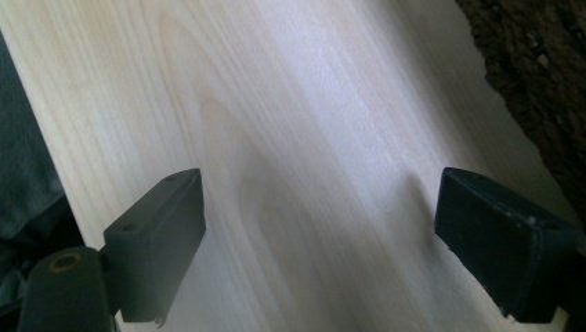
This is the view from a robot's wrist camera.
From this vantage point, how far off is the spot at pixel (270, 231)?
The camera is 0.118 m from the spot at pixel (270, 231).
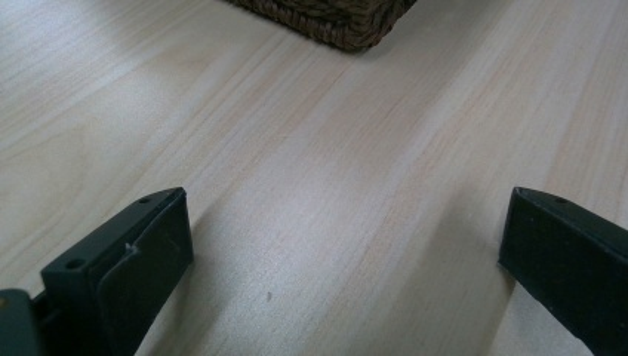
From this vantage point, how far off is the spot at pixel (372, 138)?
The camera is 0.150 m from the spot at pixel (372, 138).
